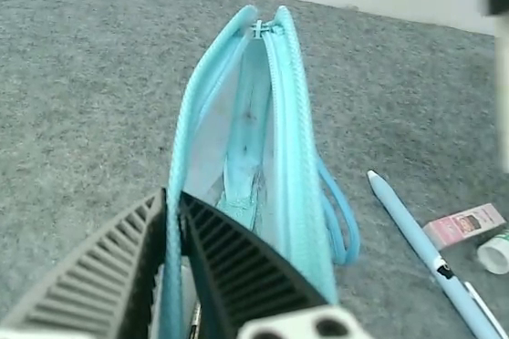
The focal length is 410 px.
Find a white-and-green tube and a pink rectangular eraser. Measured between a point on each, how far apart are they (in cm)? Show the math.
White-and-green tube: at (495, 251), depth ≈ 32.9 cm
Pink rectangular eraser: at (463, 224), depth ≈ 35.5 cm
Difference in the image plane ≈ 2.0 cm
Depth difference = 35.5 - 32.9 = 2.6 cm
Total distance = sqrt(difference in the image plane^2 + depth difference^2) = sqrt(2.0^2 + 2.6^2) = 3.3 cm
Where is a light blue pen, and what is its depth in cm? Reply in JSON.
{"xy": [431, 258], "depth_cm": 32.7}
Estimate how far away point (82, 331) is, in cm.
7.7
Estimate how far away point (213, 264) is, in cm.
9.9
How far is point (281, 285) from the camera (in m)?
0.089
